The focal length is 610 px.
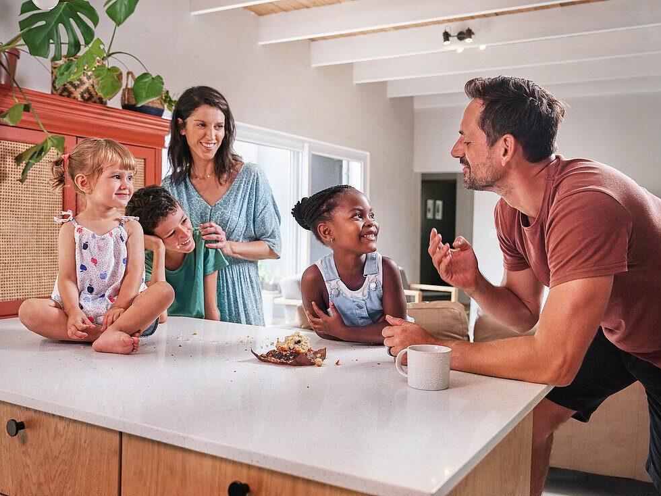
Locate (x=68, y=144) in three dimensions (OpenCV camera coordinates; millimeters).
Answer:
(-1036, -407, 2375)

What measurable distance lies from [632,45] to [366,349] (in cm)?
451

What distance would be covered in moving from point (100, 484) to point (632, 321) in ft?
4.11

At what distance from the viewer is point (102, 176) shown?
1586 millimetres

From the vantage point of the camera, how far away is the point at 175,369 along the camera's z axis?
1321mm

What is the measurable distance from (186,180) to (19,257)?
68 centimetres

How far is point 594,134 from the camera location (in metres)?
6.45

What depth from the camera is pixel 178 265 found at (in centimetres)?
206

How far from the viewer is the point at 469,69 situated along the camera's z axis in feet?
17.9

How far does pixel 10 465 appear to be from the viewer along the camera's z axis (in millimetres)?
1145

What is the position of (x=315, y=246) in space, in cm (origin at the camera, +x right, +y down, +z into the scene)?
(-14, -2, 583)

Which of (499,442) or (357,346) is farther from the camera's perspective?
(357,346)

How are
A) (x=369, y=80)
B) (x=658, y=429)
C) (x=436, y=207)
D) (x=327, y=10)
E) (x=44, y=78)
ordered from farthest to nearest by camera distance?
(x=436, y=207), (x=369, y=80), (x=327, y=10), (x=44, y=78), (x=658, y=429)

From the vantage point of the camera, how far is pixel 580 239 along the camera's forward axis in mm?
1244

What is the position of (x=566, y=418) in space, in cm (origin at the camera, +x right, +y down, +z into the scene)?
(72, 52, 186)

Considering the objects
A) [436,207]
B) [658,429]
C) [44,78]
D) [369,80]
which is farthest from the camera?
[436,207]

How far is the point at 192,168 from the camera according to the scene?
88.8 inches

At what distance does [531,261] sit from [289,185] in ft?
13.2

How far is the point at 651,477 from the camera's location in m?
1.81

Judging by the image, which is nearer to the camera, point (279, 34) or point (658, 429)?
point (658, 429)

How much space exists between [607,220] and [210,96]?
1.44 m

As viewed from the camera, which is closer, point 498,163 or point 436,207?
point 498,163

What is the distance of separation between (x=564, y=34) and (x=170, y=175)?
338 cm
